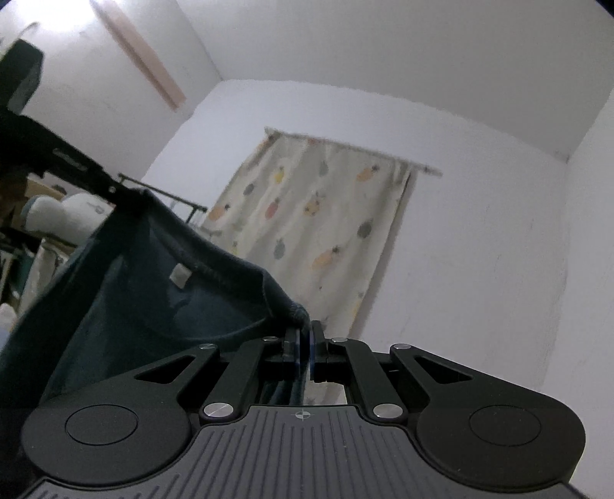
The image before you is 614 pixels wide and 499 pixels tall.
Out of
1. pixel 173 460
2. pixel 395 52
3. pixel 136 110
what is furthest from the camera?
pixel 136 110

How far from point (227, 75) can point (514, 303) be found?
2771 millimetres

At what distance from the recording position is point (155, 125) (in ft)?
6.35

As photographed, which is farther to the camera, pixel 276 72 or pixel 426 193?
pixel 276 72

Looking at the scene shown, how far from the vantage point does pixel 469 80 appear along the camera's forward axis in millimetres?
1221

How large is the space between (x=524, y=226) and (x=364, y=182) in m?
0.90

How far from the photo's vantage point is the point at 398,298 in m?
1.23

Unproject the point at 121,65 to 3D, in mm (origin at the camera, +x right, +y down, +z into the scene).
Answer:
(-1362, -1409, 1453)

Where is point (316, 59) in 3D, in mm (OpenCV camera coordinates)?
(71, -1376, 1684)

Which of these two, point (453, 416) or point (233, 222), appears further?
point (233, 222)

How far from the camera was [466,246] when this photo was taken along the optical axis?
4.002 feet

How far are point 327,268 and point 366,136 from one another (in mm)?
835

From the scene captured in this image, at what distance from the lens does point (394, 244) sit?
1317 millimetres

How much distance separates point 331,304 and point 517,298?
2.924 feet

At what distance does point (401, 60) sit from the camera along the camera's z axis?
1.37m

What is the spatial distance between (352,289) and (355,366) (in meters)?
1.23

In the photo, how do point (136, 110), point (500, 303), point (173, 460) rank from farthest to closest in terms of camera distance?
point (136, 110) → point (500, 303) → point (173, 460)

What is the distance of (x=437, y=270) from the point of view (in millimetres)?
1220

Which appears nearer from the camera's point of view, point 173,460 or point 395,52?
point 173,460

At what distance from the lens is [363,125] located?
162.0 cm

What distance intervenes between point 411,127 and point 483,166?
19.06 inches

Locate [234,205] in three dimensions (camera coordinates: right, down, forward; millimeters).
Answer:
(-414, -299, 1624)

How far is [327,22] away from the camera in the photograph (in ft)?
4.40
